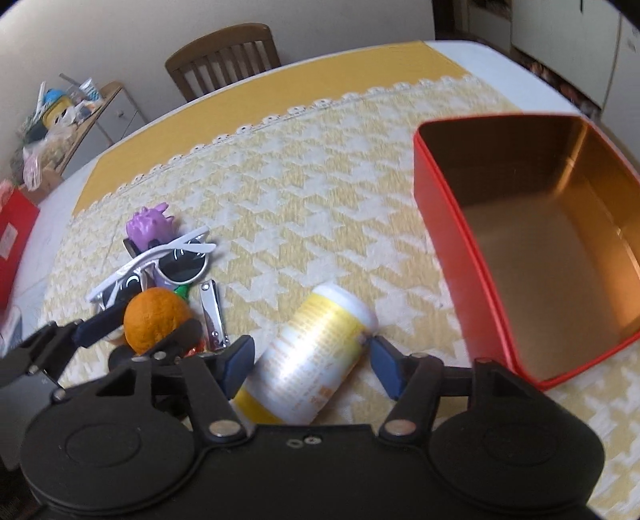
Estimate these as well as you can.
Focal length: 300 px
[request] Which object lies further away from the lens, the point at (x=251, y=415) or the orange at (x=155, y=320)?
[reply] the orange at (x=155, y=320)
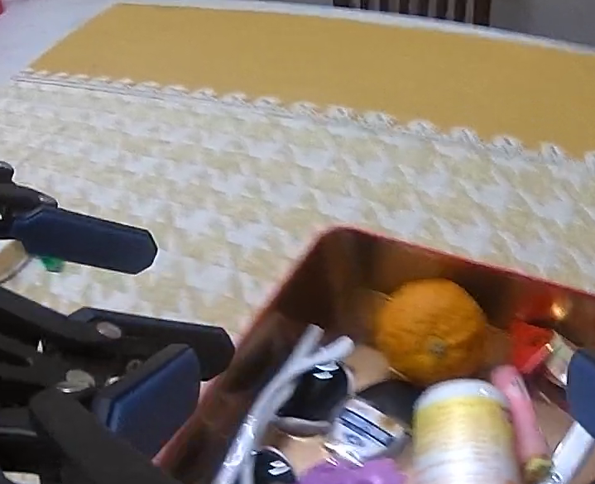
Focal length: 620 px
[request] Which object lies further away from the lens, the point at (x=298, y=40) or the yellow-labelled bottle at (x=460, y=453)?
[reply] the point at (x=298, y=40)
